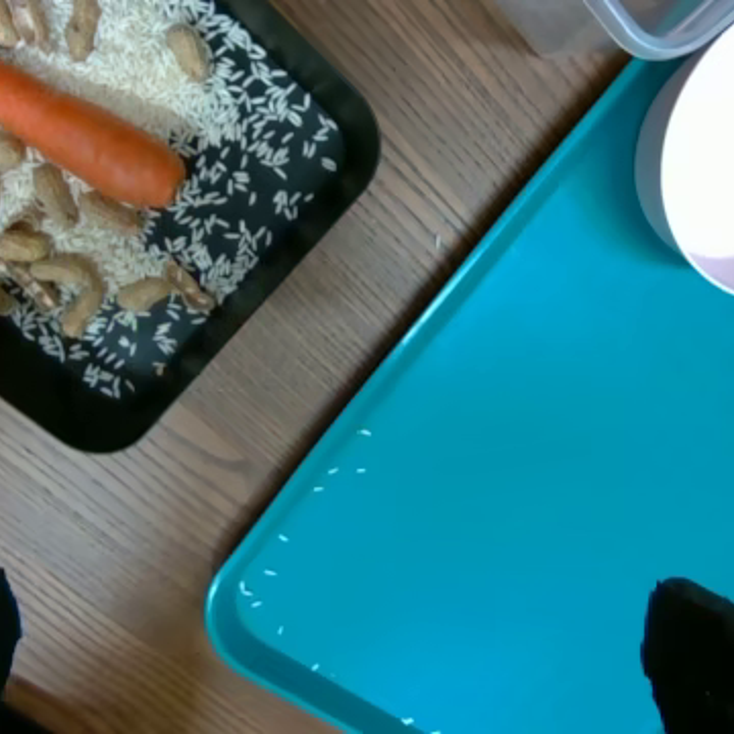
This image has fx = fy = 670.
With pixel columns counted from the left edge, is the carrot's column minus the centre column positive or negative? Negative
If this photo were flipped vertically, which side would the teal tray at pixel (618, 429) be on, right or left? Right
